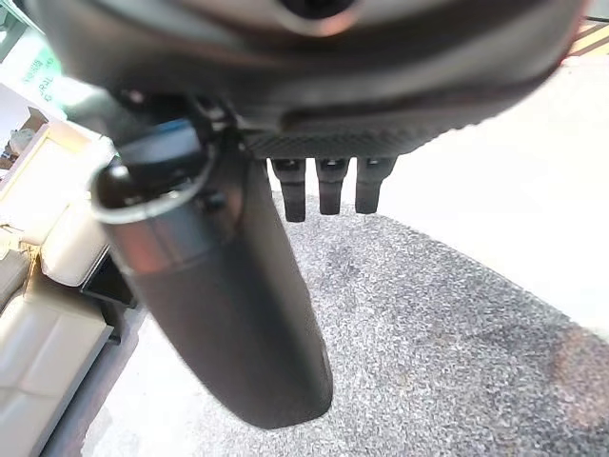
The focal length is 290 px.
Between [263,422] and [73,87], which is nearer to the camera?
[73,87]

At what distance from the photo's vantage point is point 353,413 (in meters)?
0.367

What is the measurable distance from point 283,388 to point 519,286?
13.34 inches

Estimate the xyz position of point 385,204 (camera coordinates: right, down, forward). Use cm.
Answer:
(14.5, -5.7, 49.7)

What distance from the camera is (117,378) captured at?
0.725 meters

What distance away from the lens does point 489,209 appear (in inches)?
14.93

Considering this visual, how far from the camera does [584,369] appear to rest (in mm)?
251

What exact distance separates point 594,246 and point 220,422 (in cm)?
58.6

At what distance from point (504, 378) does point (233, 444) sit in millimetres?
411

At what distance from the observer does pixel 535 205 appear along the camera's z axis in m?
0.349

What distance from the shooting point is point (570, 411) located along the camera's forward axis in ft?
0.801

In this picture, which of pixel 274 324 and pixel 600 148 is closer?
pixel 274 324

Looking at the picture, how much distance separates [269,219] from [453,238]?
386 mm

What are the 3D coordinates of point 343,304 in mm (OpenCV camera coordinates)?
(65, 109, 457)

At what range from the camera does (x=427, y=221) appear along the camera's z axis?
1.406 ft

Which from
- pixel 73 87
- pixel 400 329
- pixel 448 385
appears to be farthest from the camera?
pixel 400 329

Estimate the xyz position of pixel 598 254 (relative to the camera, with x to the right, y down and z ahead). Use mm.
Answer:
(305, 19, 289)

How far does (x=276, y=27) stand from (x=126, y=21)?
2.0 cm

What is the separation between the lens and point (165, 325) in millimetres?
67

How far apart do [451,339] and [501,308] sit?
6.4 cm

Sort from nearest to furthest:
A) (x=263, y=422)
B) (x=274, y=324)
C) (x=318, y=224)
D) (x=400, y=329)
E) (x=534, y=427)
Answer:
(x=274, y=324), (x=263, y=422), (x=534, y=427), (x=400, y=329), (x=318, y=224)

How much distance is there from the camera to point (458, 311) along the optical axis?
34.2 cm

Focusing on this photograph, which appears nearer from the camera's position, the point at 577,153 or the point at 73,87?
the point at 73,87
